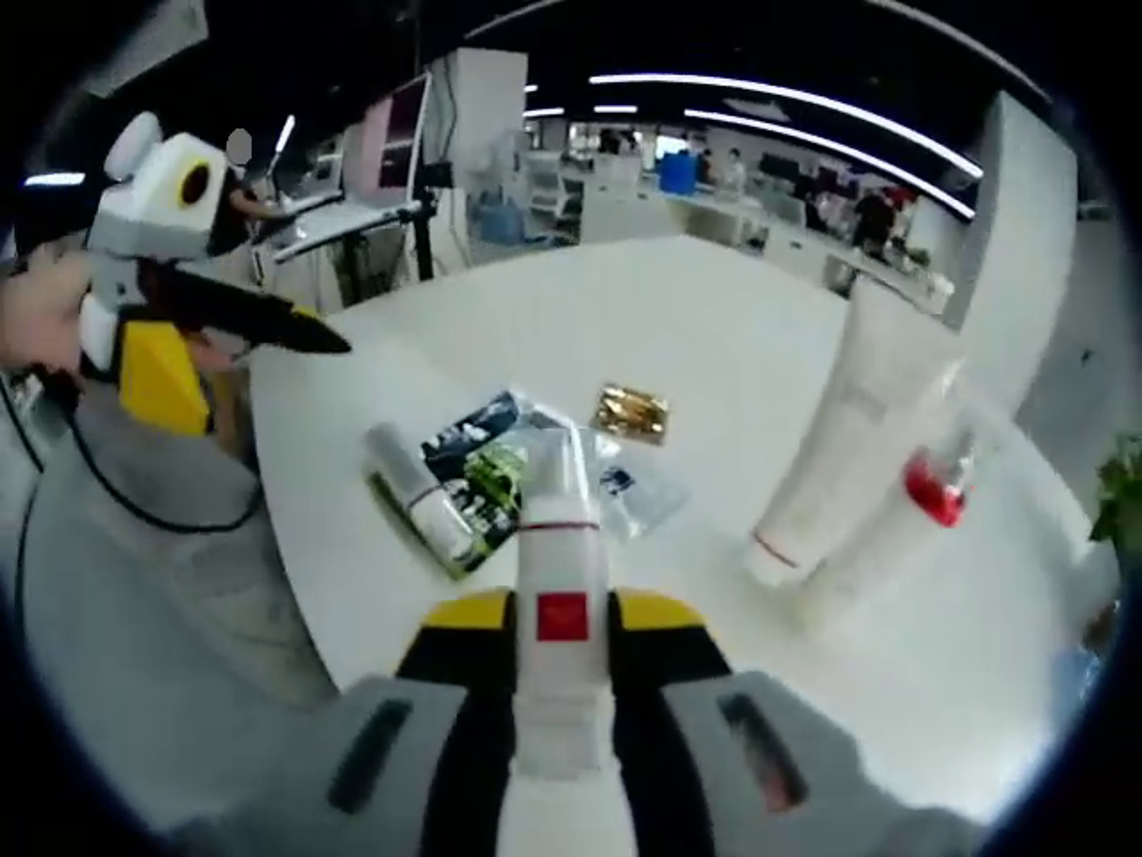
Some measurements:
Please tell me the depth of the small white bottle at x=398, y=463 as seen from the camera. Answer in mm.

231 millimetres

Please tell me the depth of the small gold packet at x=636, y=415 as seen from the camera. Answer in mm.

333 millimetres

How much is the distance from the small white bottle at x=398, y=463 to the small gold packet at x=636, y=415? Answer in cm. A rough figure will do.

21 centimetres

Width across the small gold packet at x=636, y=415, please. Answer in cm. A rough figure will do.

6 centimetres

